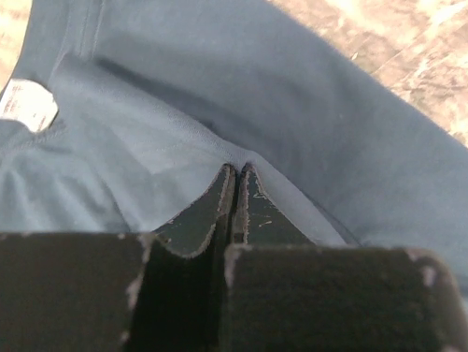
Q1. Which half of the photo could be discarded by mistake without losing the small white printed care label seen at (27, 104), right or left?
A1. right

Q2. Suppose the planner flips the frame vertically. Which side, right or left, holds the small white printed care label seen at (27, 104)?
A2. left

